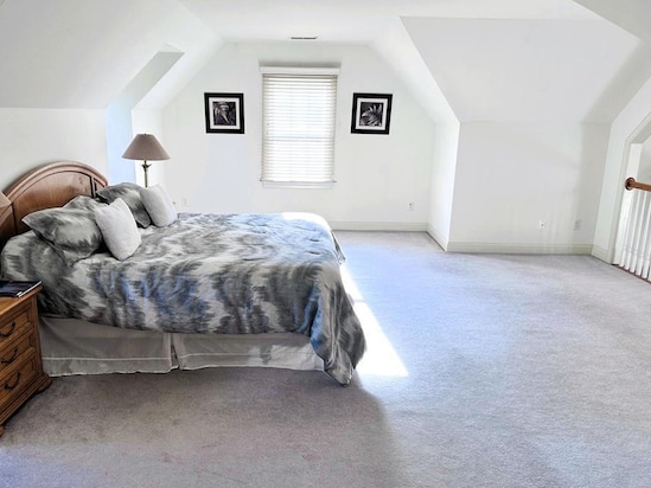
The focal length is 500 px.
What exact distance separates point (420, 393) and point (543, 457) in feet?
2.20

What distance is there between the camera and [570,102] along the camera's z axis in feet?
16.9

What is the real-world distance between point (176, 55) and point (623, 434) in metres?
4.75

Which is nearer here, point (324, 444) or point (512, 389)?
point (324, 444)

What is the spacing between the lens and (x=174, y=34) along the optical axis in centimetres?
427

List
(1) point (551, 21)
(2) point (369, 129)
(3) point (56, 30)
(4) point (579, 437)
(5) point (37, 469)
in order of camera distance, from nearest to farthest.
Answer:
(5) point (37, 469) → (4) point (579, 437) → (3) point (56, 30) → (1) point (551, 21) → (2) point (369, 129)

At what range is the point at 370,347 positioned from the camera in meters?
3.23

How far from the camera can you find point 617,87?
493 cm

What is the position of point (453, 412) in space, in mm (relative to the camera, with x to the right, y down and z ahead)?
(642, 851, 2539)

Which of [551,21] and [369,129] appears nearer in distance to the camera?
[551,21]

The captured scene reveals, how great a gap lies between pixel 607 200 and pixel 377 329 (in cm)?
345

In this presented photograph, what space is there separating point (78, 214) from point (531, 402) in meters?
2.76

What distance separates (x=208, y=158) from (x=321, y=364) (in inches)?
163

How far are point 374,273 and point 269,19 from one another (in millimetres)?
2487

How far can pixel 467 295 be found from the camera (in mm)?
4258

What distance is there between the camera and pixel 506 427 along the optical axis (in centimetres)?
243

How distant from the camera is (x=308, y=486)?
198cm

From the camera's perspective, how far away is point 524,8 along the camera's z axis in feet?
12.4

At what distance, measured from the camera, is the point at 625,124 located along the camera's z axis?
5212 mm

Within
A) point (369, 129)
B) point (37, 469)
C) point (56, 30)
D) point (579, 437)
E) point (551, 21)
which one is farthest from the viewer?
point (369, 129)

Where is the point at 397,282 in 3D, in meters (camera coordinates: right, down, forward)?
(0.65, 0.35, 4.52)

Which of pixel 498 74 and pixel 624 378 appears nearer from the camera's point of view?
pixel 624 378

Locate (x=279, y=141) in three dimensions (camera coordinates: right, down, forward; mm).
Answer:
(-593, -1305, 6354)
